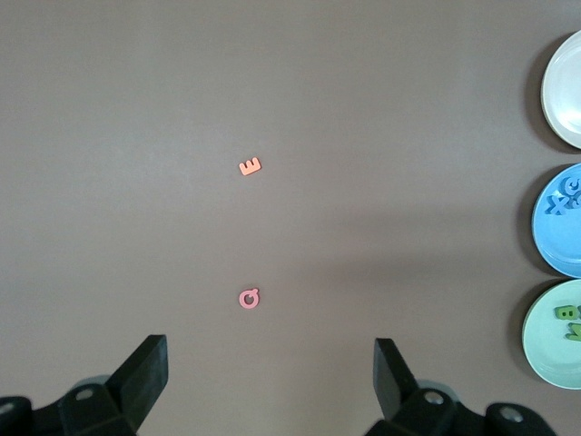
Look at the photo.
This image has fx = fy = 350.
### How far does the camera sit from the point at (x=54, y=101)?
About 22.5 inches

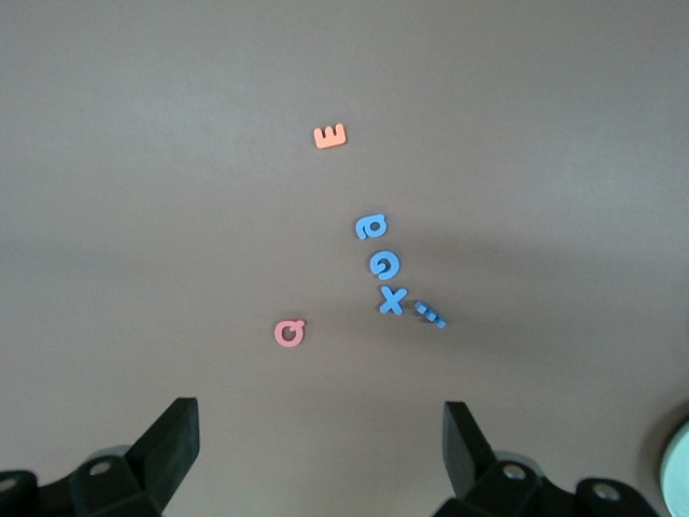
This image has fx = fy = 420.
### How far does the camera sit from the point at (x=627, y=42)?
About 16.9 inches

